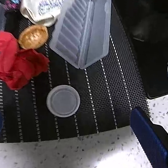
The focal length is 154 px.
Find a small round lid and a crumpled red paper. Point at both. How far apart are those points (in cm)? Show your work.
Small round lid: pixel (63, 101), depth ~ 15.3 cm
Crumpled red paper: pixel (17, 62), depth ~ 14.0 cm
Gap across the image ~ 5.8 cm
Depth gap = 15.3 - 14.0 = 1.3 cm
Straight-line distance = sqrt(gap across the image**2 + depth gap**2) = sqrt(5.8**2 + 1.3**2) = 5.9 cm
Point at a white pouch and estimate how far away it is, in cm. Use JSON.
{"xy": [43, 0], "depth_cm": 19.1}
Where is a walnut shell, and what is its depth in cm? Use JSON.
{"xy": [33, 36], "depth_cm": 17.5}
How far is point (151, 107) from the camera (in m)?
0.147
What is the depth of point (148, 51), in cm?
16.8
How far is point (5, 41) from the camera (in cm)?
14.3
